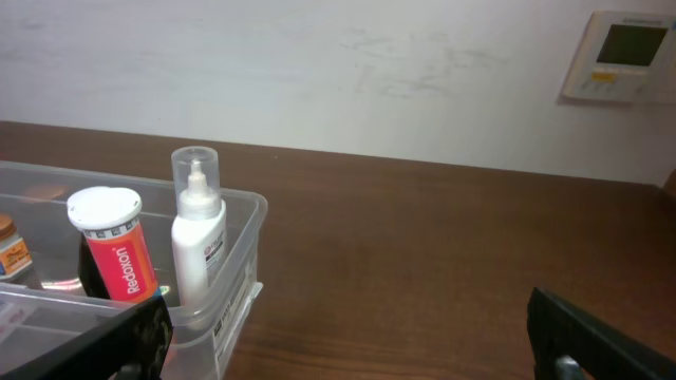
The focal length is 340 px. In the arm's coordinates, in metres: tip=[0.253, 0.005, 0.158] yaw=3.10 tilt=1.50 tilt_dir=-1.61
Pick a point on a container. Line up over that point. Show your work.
Container: pixel (36, 186)
Where the gripper would land: below the picture
Error right in the picture ≈ -0.256 m
Error up in the picture ≈ 0.191 m
Picture right, in the arm's axes = (cos(yaw), sin(yaw)) = (cos(3.10), sin(3.10)) = (-0.999, 0.042)
Picture up, in the arm's axes = (-sin(yaw), cos(yaw)) = (-0.042, -0.999)
Move = error right × picture right + error up × picture up = -0.256 × (-0.999, 0.042) + 0.191 × (-0.042, -0.999) = (0.248, -0.202) m
Goal = tip + move = (0.253, 0.005) + (0.248, -0.202) = (0.501, -0.197) m
Distance to move = √(0.248² + (-0.202)²) = 0.320 m
Already lined up (within 0.02 m)? 0.320 ≥ 0.02, so no
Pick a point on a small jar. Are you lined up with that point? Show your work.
Small jar: pixel (15, 268)
Where the gripper would land: below the picture
Error right in the picture ≈ -0.276 m
Error up in the picture ≈ 0.162 m
Picture right, in the arm's axes = (cos(yaw), sin(yaw)) = (cos(3.10), sin(3.10)) = (-0.999, 0.042)
Picture up, in the arm's axes = (-sin(yaw), cos(yaw)) = (-0.042, -0.999)
Move = error right × picture right + error up × picture up = -0.276 × (-0.999, 0.042) + 0.162 × (-0.042, -0.999) = (0.269, -0.173) m
Goal = tip + move = (0.253, 0.005) + (0.269, -0.173) = (0.522, -0.168) m
Distance to move = √(0.269² + (-0.173)²) = 0.320 m
Lined up (within 0.02 m)? 0.320 ≥ 0.02, so no
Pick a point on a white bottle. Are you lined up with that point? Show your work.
White bottle: pixel (198, 228)
Where the gripper would land: below the picture
Error right in the picture ≈ -0.091 m
Error up in the picture ≈ 0.128 m
Picture right, in the arm's axes = (cos(yaw), sin(yaw)) = (cos(3.10), sin(3.10)) = (-0.999, 0.042)
Picture up, in the arm's axes = (-sin(yaw), cos(yaw)) = (-0.042, -0.999)
Move = error right × picture right + error up × picture up = -0.091 × (-0.999, 0.042) + 0.128 × (-0.042, -0.999) = (0.086, -0.132) m
Goal = tip + move = (0.253, 0.005) + (0.086, -0.132) = (0.339, -0.127) m
Distance to move = √(0.086² + (-0.132)²) = 0.158 m
Lined up (within 0.02 m)? 0.158 ≥ 0.02, so no
